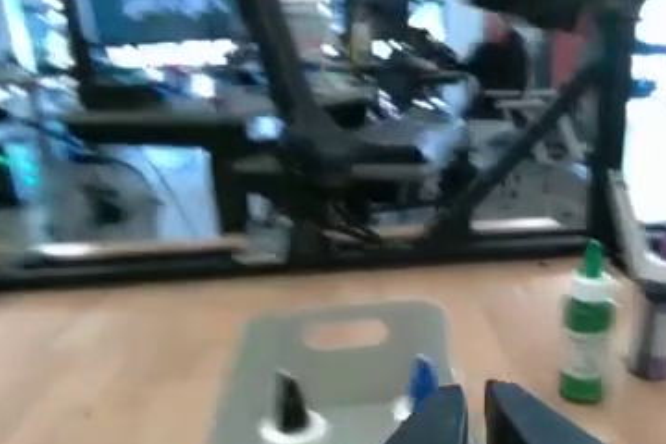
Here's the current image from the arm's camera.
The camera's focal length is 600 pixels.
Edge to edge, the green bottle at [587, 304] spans 3.3 centimetres.
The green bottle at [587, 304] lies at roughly 42.2 centimetres from the camera.
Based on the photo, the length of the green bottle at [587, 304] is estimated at 12.2 centimetres.
